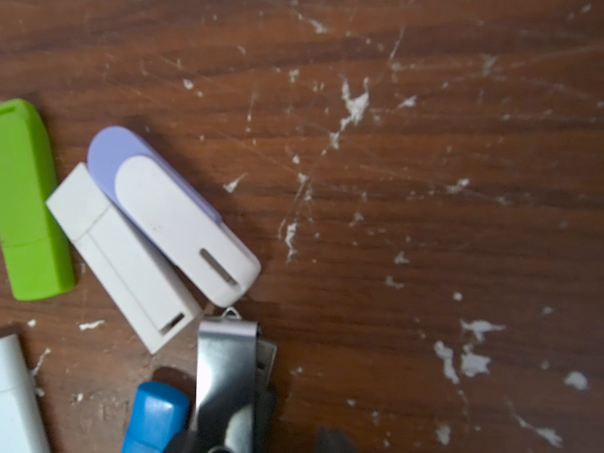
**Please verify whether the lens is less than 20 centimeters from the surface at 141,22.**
Yes.

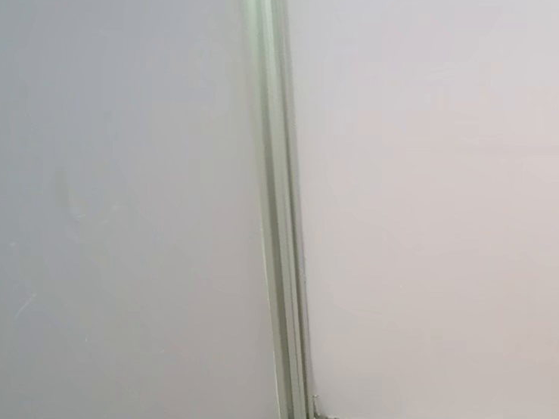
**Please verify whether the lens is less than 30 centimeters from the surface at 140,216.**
No.

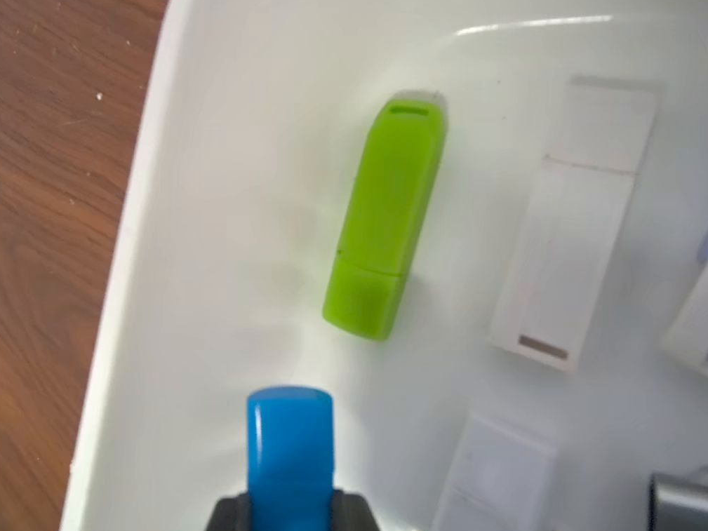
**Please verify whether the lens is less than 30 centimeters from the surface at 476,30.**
Yes.

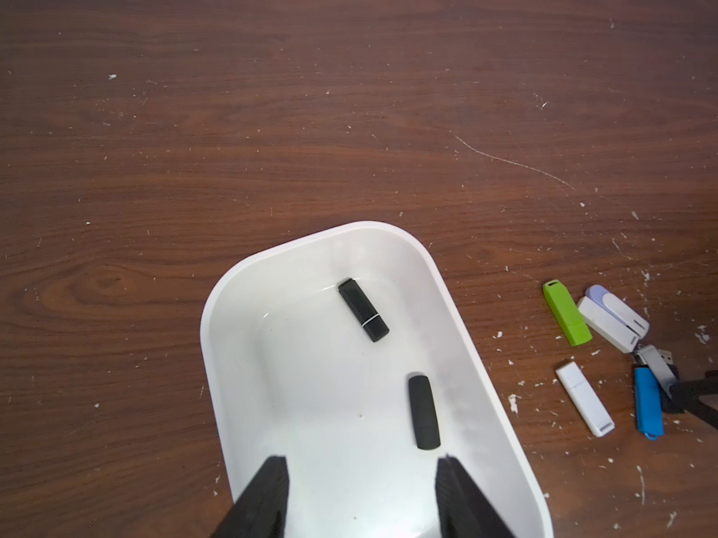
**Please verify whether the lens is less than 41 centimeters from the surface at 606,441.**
Yes.

